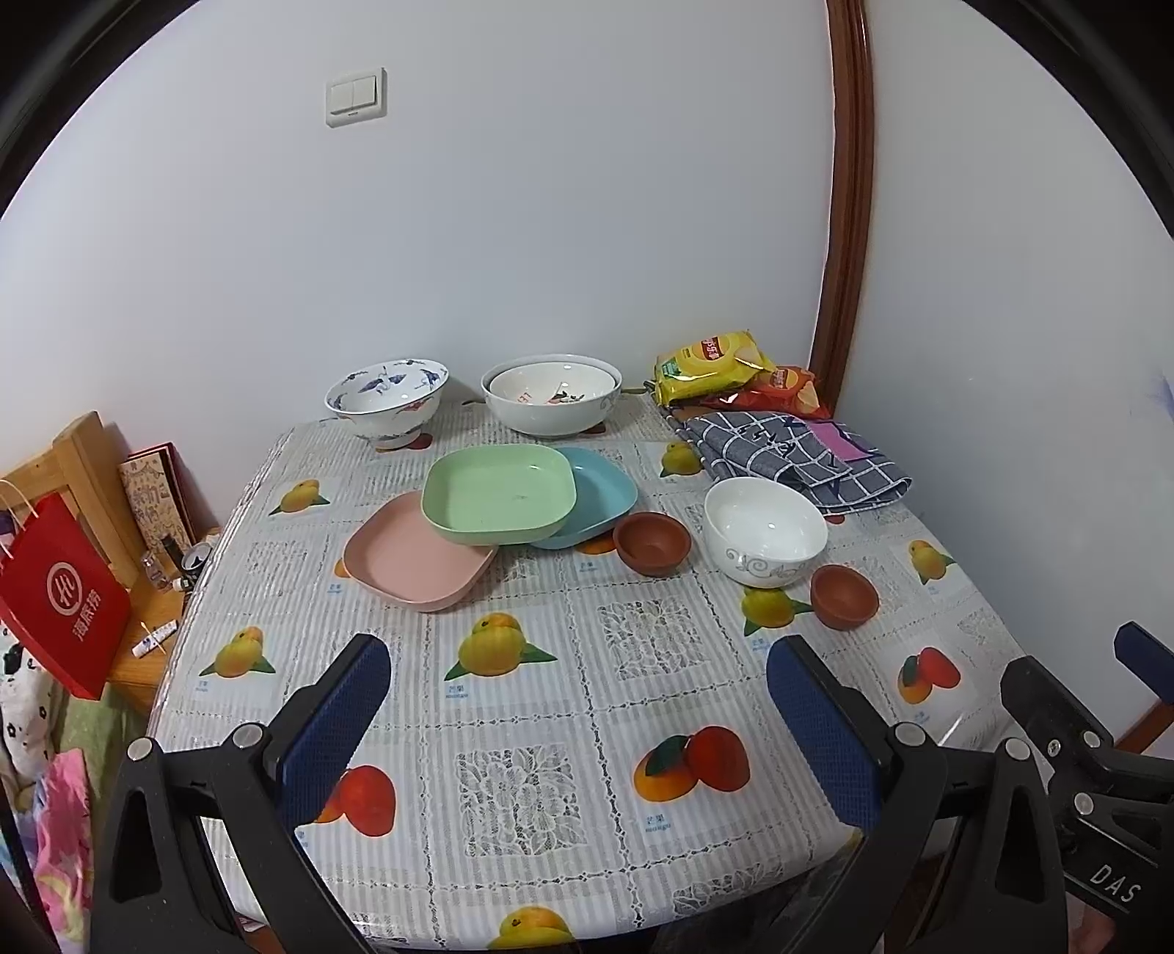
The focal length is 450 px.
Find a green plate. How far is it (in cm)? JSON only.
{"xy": [500, 494], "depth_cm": 45.5}
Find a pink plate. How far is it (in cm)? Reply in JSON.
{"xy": [415, 562], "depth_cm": 41.4}
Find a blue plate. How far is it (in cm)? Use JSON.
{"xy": [599, 496], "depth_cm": 50.1}
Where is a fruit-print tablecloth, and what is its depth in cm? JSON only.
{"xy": [514, 793], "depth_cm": 25.5}
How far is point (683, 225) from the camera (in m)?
0.604
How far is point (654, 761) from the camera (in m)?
0.276
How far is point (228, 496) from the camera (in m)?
0.701
